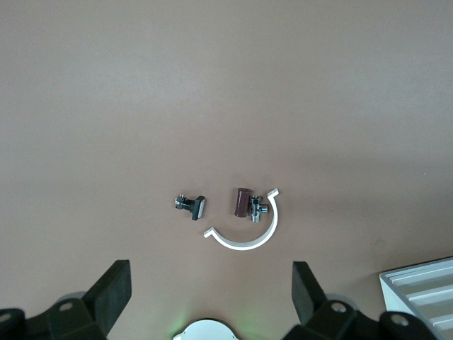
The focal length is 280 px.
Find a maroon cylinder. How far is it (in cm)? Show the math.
Location: (243, 201)
Edges: (241, 217), (245, 188)
Apparent size = sqrt((245 - 241)^2 + (217 - 188)^2) = 29 px
Physical size: about 6.6 cm
Distance from the camera = focal length * physical size / apparent size = 280 * 6.6 / 29 = 63.7 cm
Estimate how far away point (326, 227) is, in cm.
63.8
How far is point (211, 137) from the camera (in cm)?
60.5
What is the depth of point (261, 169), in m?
0.616
